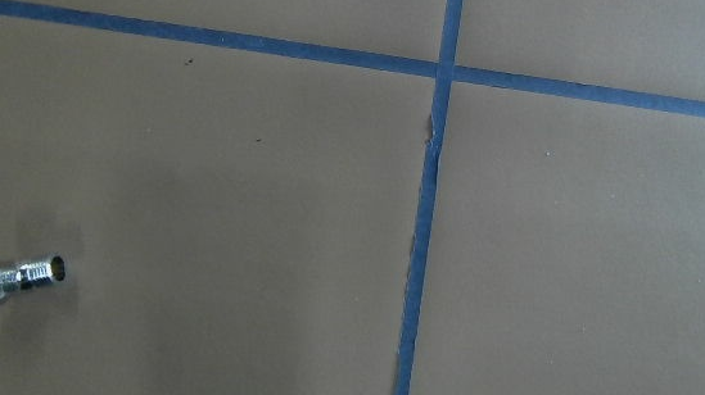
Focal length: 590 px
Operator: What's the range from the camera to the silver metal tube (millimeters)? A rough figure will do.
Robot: 322 millimeters.
